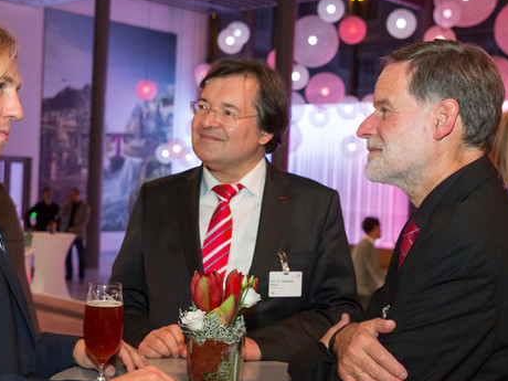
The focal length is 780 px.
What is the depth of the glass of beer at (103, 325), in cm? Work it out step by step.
Endpoints: (103, 282), (103, 380)
True size ≈ 20.4 cm
Apparent size = 380 − 282 = 98 px
Depth = focal length × true size / apparent size = 780 × 20.4 / 98 = 162.4 cm
